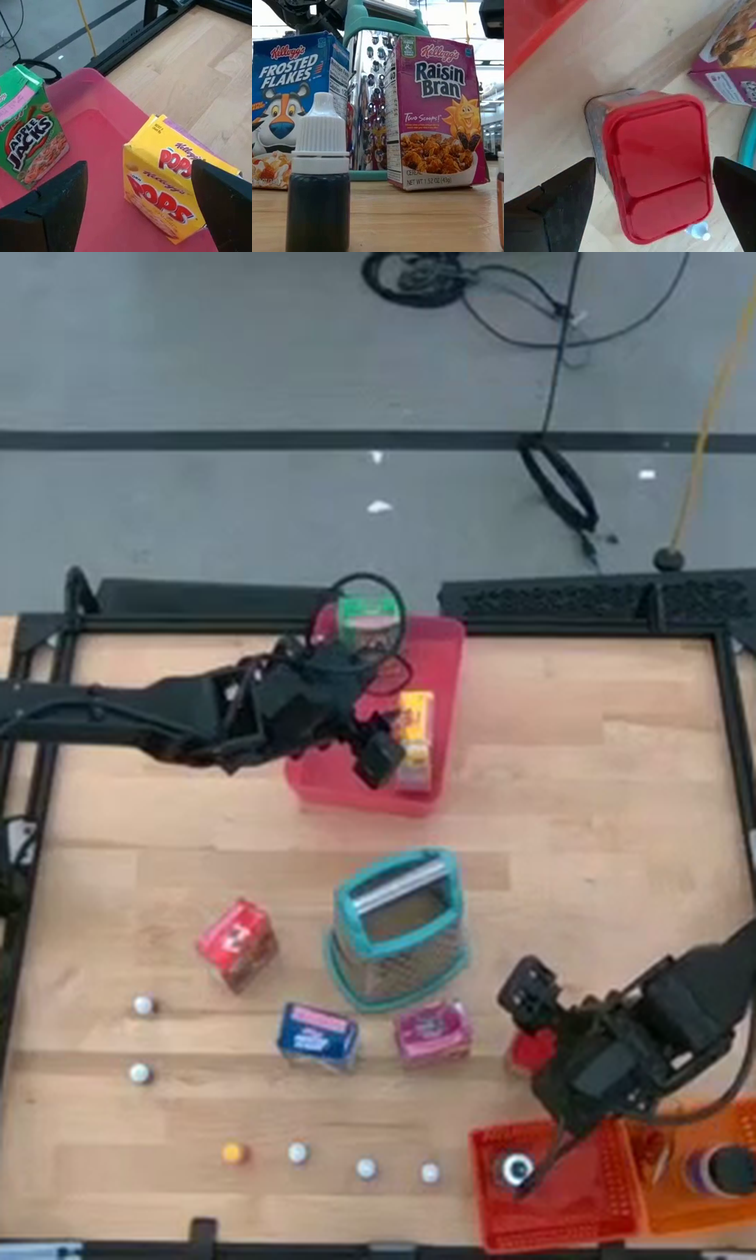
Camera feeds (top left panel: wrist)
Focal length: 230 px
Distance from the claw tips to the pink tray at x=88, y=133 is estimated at 0.20 meters.
